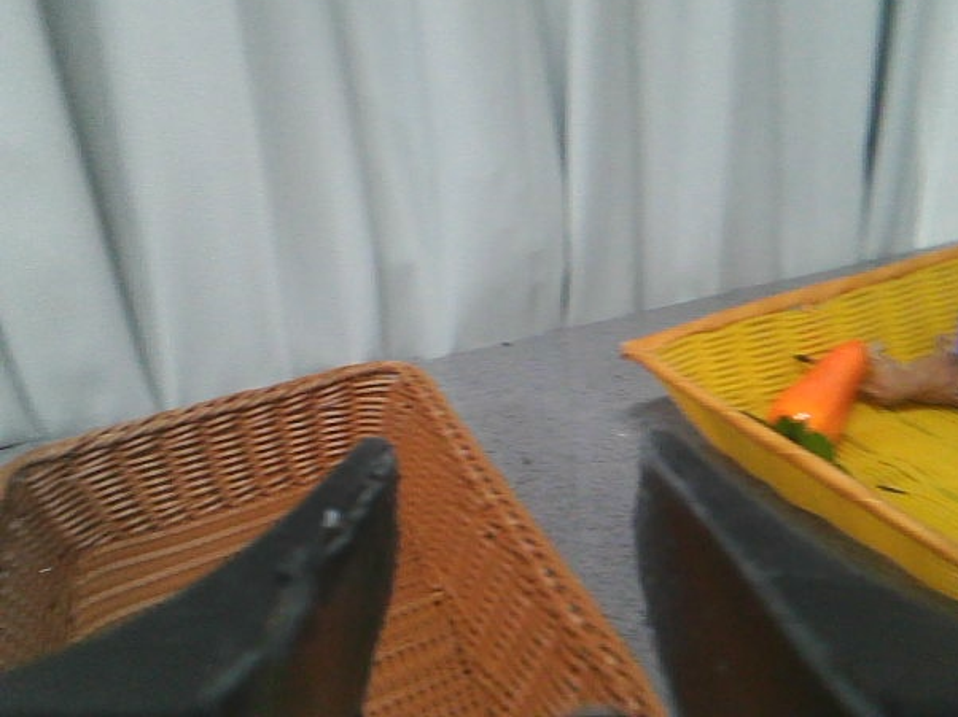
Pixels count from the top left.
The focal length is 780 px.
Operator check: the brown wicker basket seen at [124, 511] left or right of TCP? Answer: Left
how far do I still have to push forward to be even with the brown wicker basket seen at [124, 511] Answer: 29.1 cm
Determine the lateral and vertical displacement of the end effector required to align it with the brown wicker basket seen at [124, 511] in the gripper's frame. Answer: Left by 21.8 cm, down by 20.0 cm
